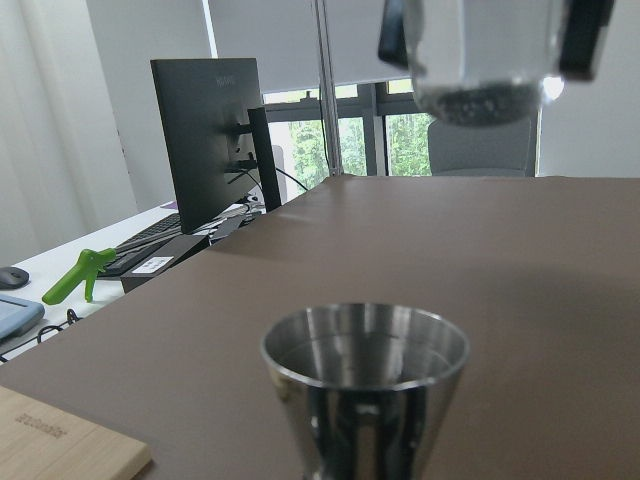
Does the camera see the spot at <325, 198> at a greater distance than the spot at <582, 293>?
(1) No (2) Yes
Answer: 2
What depth does the camera see the spot at <374, 285> at?
(1) 35 cm (2) 68 cm
Answer: 2
Let me know the depth of the spot at <518, 456>.
(1) 37 cm (2) 18 cm
Answer: 1
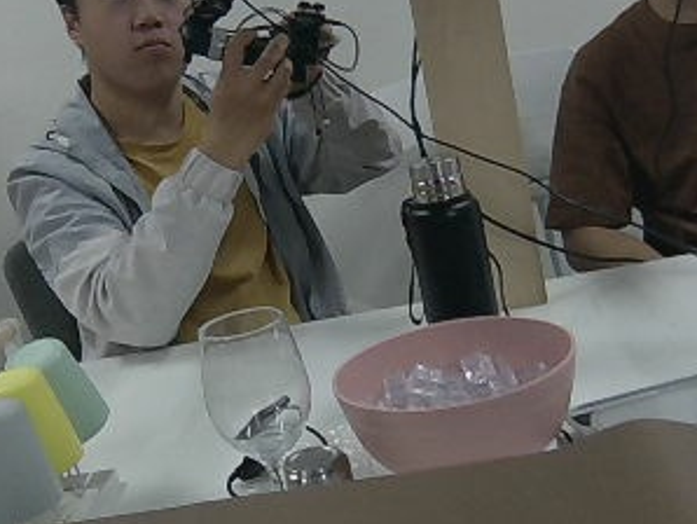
Does the camera see the spot at <309, 118> at a greater distance than the spot at <242, 97>?
(1) Yes (2) No
Answer: 1
What depth does the camera see the spot at <31, 302> at?
(1) 242 cm (2) 170 cm
Answer: 2
Let me know the depth of the spot at <646, 314>.
(1) 117 cm (2) 54 cm
Answer: 1
